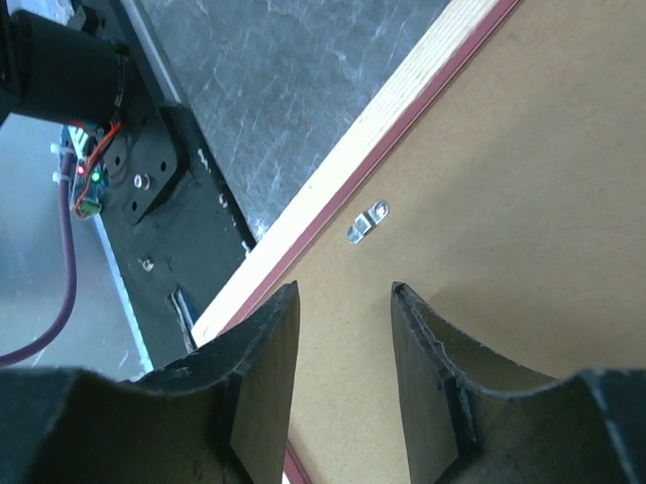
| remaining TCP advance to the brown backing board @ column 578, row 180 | 2.1 cm |
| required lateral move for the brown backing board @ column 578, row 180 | right |
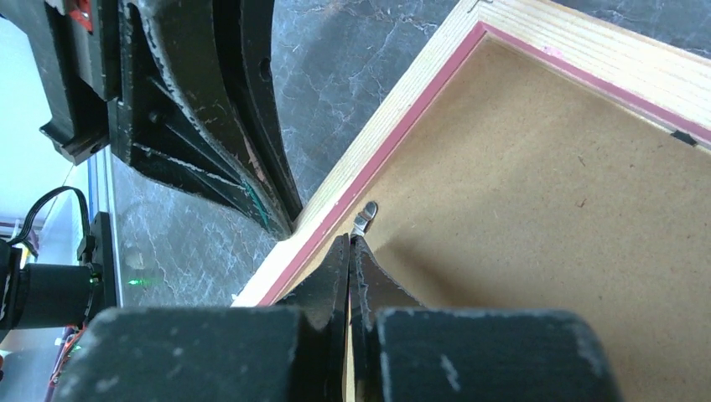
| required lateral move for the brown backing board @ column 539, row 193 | right |
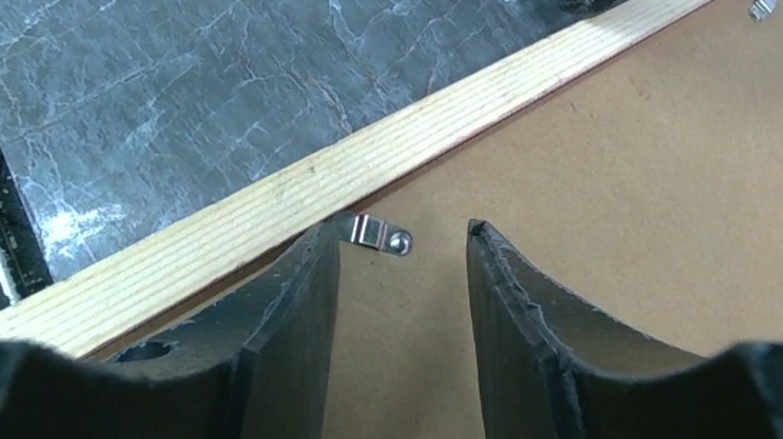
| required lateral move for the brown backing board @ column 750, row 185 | right |
